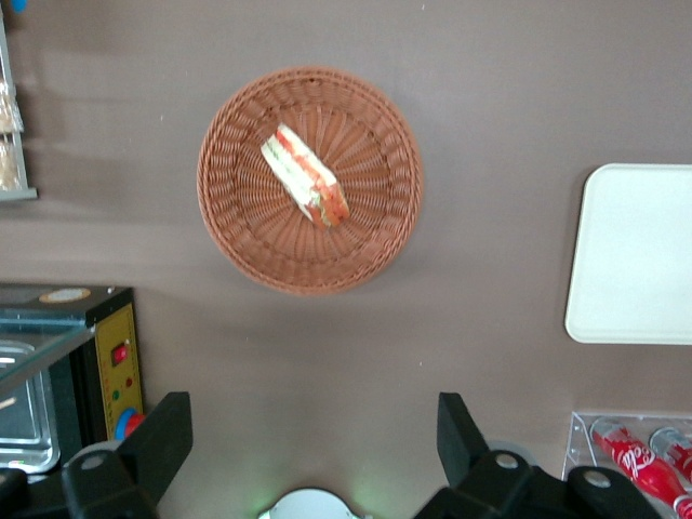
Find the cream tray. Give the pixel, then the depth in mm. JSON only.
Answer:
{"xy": [638, 254], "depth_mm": 611}

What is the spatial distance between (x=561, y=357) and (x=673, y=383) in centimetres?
18.4

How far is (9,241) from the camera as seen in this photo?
0.629m

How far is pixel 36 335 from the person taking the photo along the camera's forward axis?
0.520 metres

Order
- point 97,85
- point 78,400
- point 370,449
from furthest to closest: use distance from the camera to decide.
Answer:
point 370,449
point 97,85
point 78,400

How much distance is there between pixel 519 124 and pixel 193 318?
0.556 meters

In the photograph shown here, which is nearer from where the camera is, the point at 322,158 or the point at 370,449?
the point at 322,158

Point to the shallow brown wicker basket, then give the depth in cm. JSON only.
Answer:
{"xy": [239, 239], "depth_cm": 58.4}

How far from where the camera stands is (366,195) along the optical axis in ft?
1.929

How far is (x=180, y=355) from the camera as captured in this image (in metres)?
0.667

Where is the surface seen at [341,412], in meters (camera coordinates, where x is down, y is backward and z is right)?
(0.241, -0.685, -0.013)

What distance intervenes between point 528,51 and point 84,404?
0.743m

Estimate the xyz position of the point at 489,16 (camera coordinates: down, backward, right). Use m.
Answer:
(-0.324, -0.543, 0.183)

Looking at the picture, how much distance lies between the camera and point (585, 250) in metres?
0.612

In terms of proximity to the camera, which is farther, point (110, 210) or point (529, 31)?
point (110, 210)

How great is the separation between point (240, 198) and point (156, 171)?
5.10 inches

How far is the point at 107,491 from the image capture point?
0.304ft

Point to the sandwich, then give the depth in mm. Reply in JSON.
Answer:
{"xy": [305, 178], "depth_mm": 484}

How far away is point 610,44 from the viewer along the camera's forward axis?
54.7cm

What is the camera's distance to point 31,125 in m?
0.588
